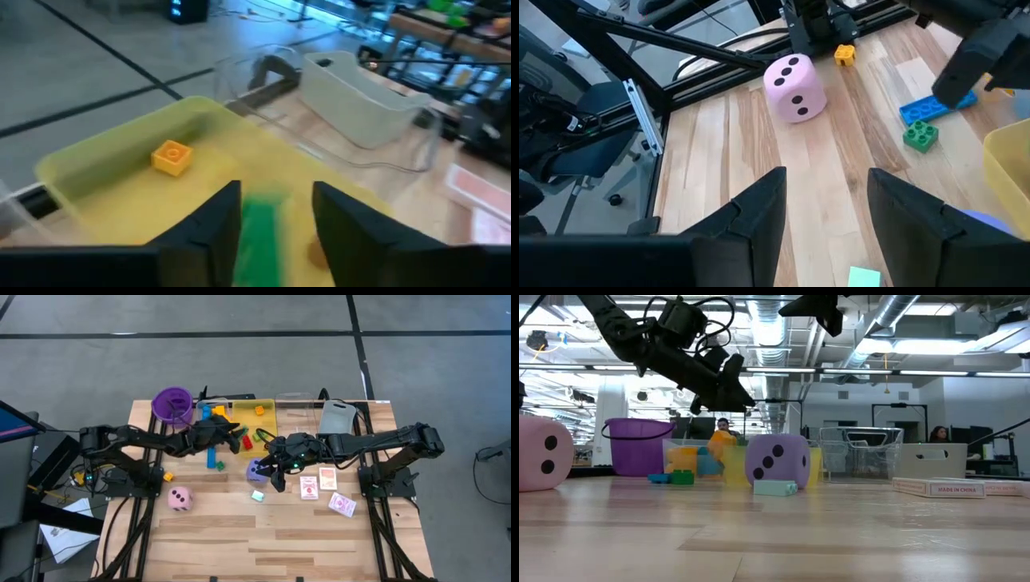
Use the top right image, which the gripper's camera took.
**Question:** To pick up the green block at column 920, row 136, how wide is it across?
a) 3.8 cm
b) 1.8 cm
**Answer:** a) 3.8 cm

**Question:** So how far away from us is the green block at column 920, row 136 in this picture?
a) 20.5 cm
b) 36.5 cm
**Answer:** b) 36.5 cm

